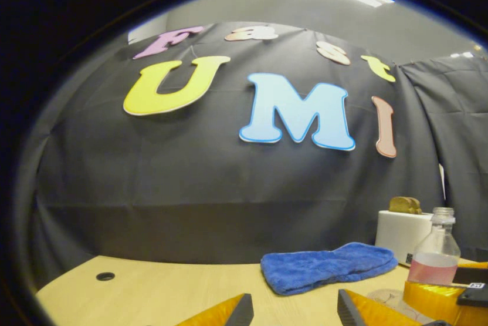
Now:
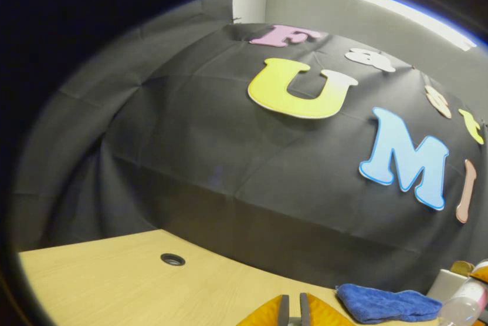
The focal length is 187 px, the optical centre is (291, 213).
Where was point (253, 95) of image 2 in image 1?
[127, 108]
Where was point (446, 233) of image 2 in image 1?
[372, 172]
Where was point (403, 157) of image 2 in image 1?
[289, 110]
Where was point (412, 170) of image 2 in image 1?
[303, 120]
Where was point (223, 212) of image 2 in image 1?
[132, 221]
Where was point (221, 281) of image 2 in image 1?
[142, 284]
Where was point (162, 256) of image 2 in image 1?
[97, 277]
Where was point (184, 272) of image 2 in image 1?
[113, 285]
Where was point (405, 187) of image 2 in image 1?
[298, 138]
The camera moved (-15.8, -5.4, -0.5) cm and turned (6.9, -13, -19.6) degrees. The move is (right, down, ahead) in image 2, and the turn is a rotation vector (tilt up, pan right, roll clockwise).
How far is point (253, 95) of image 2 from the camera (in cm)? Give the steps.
Match in image 1: (127, 108)
Lens distortion: too large to triangulate
Depth ~ 46.3 cm
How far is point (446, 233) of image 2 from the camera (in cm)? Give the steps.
Match in image 1: (372, 172)
Lens distortion: too large to triangulate
Depth ~ 54.5 cm
